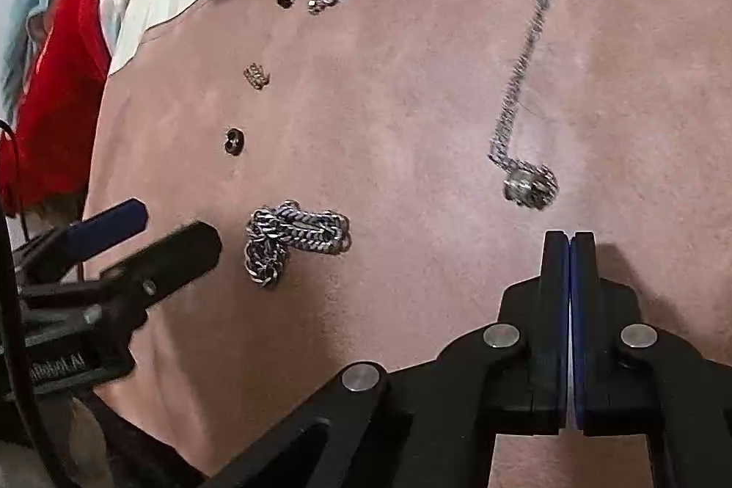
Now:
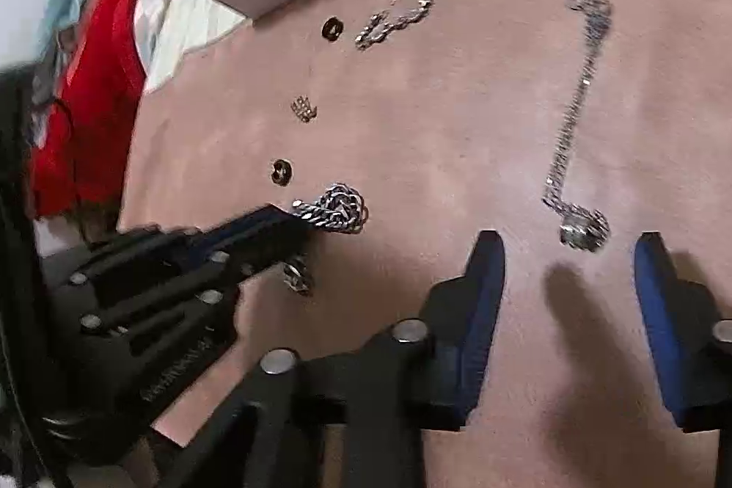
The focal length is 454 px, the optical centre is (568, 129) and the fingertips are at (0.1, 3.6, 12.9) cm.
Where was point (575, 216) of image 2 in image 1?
[521, 172]
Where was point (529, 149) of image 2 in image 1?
[476, 105]
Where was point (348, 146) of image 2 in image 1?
[299, 111]
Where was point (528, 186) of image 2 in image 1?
[474, 142]
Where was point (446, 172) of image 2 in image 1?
[394, 132]
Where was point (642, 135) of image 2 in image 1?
[593, 88]
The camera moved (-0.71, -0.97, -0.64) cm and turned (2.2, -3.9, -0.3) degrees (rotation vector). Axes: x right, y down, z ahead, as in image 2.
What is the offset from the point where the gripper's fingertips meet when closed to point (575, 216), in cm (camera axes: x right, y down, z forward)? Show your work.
Match in image 1: (521, 172)
Lens distortion: small
Without the rotation = (521, 172) rotated by (-2.2, 3.9, 0.3) degrees = (552, 189)
Parallax in y = 189 - 216 = -27 px
Pixels from centre = 189 - 129 = 60 px
Depth = (focal length * move down - pixels from centre * move ahead) / parallax = (454 * (-0.97) - 60 * (-0.64)) / (-27) = (-440.38 - (-38.4)) / (-27) = -401.98 / (-27) = 14.9 cm
Right of the camera = (x - centre x) * depth / focal length = (575 - 568) * 14.9 / 454 = 0.2 cm
Down from the camera = (y - centre y) * depth / focal length = (216 - 129) * 14.9 / 454 = 2.9 cm
Offset = (right, down, depth) - fingertips = (0.2, 2.9, 14.9) - (0.1, 3.6, 12.9) = (0.1, -0.7, 2.0) cm
If I closed now, would that point be between the fingertips? no
